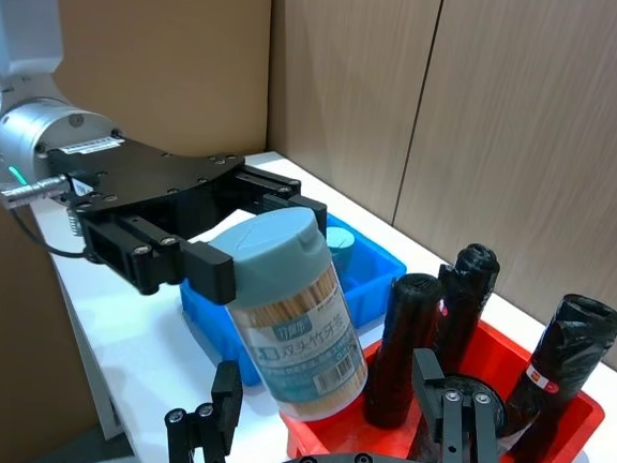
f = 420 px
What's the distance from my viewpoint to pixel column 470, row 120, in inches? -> 22.3
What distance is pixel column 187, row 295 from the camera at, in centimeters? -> 47.7
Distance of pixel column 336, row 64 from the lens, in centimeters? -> 74.2
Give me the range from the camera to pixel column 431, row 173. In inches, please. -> 25.3
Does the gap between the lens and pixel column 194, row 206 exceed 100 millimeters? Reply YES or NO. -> YES.
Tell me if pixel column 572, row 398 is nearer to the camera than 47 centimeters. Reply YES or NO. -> YES.
